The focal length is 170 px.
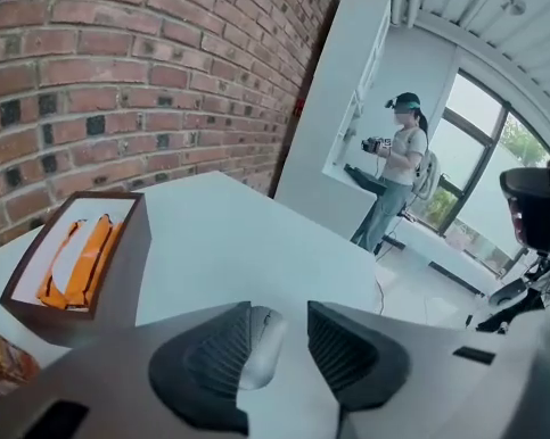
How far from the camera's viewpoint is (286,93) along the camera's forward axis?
777 millimetres

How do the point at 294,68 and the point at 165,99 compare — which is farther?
the point at 294,68

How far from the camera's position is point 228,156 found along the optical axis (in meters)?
0.678

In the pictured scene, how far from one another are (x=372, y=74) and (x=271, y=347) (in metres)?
1.683

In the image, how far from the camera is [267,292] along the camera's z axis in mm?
265

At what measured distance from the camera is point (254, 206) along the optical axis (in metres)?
0.472

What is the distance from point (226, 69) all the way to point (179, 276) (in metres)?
0.595

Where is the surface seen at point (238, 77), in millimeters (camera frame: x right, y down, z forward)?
(-131, -491, 491)

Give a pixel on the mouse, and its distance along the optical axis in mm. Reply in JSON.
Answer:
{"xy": [262, 345], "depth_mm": 173}

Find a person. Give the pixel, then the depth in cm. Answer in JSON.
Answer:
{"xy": [403, 168], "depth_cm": 103.6}

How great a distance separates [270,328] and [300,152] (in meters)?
0.974

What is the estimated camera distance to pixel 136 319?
0.551ft

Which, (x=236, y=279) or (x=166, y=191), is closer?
(x=236, y=279)

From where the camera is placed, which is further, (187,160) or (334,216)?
(334,216)

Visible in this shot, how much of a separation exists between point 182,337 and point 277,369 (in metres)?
0.174

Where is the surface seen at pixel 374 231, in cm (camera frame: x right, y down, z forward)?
(86.8, 10.6, 137.2)

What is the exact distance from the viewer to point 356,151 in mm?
1829

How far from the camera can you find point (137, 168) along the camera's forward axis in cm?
37.8

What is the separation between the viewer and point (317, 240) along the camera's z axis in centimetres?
42.0
